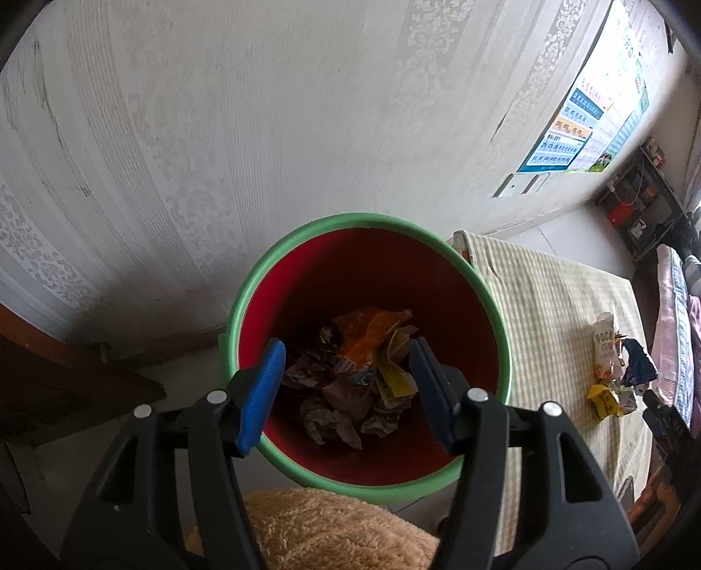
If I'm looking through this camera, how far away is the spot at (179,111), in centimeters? 17.1 centimeters or so.
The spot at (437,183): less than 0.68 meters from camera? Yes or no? Yes.
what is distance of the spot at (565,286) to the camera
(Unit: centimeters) It's about 30.8 centimeters away.
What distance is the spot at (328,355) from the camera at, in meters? Roughly 0.360 meters from the viewpoint.
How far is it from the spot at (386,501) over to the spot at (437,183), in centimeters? That's roughly 47.5 centimeters.
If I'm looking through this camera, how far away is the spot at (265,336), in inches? 10.8 inches.
